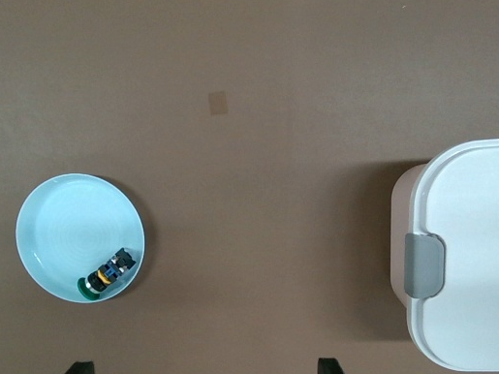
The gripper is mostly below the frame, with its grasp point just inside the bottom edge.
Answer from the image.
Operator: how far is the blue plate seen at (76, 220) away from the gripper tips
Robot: The blue plate seen at (76, 220) is 17.3 in away.
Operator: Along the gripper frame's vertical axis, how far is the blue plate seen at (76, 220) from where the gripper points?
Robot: The gripper's vertical error to the blue plate seen at (76, 220), expressed in its own frame, is 1.4 in up.
